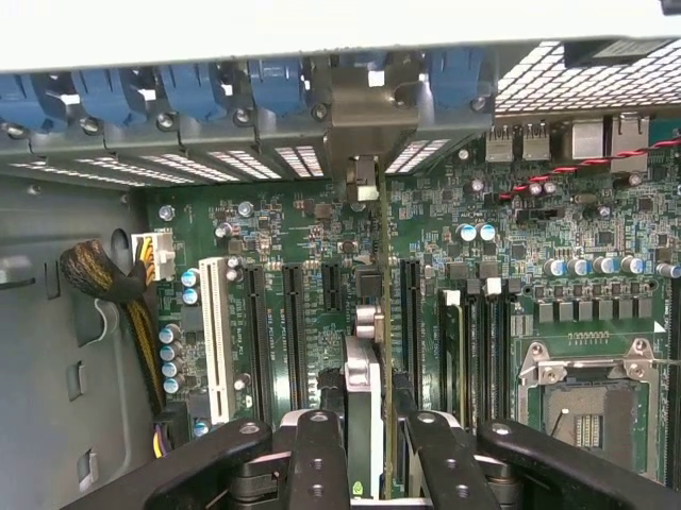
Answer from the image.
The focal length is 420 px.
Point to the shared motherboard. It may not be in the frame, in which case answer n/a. <309, 228>
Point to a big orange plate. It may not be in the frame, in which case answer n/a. n/a
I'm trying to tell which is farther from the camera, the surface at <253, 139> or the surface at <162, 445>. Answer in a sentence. Of the surface at <253, 139> and the surface at <162, 445>, the more distant from the viewpoint is the surface at <162, 445>.
